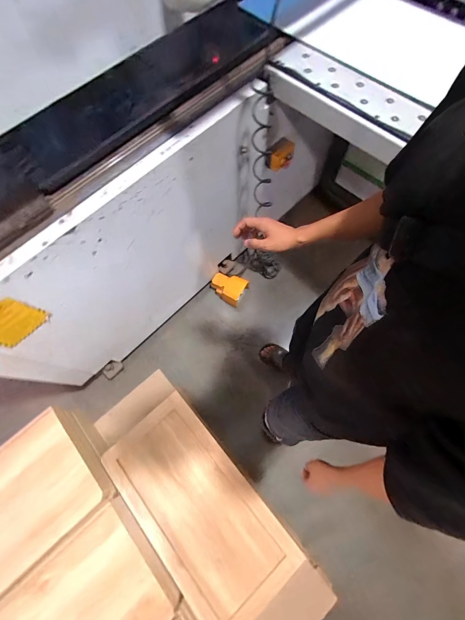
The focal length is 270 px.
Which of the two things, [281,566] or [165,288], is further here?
[165,288]

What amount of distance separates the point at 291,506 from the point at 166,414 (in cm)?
73.4

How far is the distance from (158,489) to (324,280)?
1.252 meters

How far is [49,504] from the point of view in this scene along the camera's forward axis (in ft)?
2.958

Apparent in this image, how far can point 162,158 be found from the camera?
0.759 m

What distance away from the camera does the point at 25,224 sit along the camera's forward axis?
65.8 cm

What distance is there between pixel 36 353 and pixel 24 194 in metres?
0.490

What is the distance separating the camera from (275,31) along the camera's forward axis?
775 mm

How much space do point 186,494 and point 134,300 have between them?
0.798m

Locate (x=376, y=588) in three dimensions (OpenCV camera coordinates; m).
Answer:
(0.617, 1.192, 1.150)

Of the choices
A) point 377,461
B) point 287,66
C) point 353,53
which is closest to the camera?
point 377,461

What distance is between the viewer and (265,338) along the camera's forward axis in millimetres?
1449

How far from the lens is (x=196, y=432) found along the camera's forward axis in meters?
1.081

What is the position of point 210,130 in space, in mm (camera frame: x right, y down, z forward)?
(-64, -533, 791)

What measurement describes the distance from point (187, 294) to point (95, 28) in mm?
1039

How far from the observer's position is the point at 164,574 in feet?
3.029

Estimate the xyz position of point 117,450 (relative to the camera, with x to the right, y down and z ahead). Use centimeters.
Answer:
(-46.0, 55.9, 106.9)

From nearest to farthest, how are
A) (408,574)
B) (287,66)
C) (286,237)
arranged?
(286,237) < (287,66) < (408,574)

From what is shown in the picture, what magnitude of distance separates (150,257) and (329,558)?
4.925 ft

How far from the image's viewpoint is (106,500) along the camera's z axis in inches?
37.02

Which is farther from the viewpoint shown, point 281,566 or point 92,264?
point 281,566

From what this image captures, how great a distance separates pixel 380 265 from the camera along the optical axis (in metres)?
0.285
